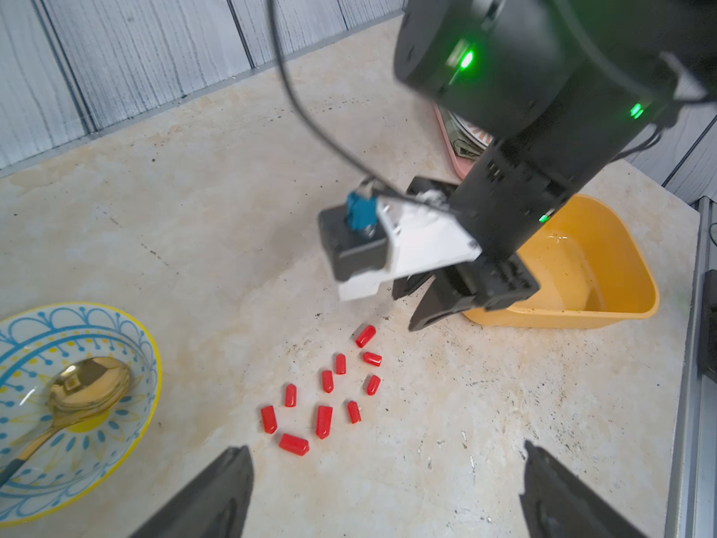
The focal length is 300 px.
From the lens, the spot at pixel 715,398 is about 0.34 m away.
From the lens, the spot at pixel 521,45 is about 0.10 m away.
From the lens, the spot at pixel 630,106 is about 0.12 m away.
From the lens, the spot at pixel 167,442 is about 0.23 m away.
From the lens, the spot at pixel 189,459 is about 0.23 m away.
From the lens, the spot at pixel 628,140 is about 0.12 m away.
